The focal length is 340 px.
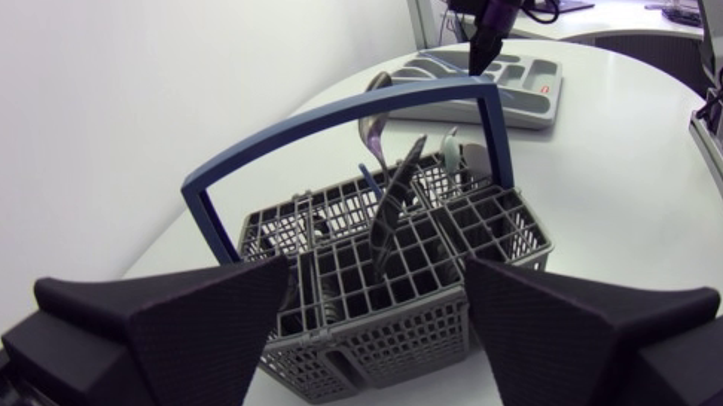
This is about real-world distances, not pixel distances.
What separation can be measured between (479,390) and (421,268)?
0.134 m

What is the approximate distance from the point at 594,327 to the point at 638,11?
1.802 metres

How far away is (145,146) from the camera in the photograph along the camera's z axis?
52.5cm

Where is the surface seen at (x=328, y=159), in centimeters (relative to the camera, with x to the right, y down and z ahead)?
(-5.9, -7.5, 58.9)

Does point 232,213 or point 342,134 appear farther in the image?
point 342,134

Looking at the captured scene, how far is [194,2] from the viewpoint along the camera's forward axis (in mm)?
543

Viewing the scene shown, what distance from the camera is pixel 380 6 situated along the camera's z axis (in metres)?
1.130

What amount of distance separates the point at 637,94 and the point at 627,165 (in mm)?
274

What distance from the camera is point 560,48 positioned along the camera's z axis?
755 millimetres

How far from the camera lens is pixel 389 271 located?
0.696ft

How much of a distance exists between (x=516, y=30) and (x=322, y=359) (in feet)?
3.931

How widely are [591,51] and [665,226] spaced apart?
2.196 ft

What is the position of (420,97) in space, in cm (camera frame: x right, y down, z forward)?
(3.3, -6.0, 18.3)

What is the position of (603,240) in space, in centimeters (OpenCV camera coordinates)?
(26.3, 4.6, 30.0)

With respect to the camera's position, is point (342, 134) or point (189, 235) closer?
point (189, 235)

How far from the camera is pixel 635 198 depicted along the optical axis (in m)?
0.320

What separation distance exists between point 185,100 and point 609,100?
32.76 inches

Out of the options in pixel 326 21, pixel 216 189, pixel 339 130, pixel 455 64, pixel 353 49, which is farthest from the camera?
pixel 353 49

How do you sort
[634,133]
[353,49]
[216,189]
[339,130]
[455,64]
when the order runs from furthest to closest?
[353,49]
[455,64]
[339,130]
[216,189]
[634,133]

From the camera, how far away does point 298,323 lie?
20.3 cm

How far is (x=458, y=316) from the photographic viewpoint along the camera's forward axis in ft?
0.686

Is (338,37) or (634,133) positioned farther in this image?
(338,37)

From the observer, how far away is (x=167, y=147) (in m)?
0.568
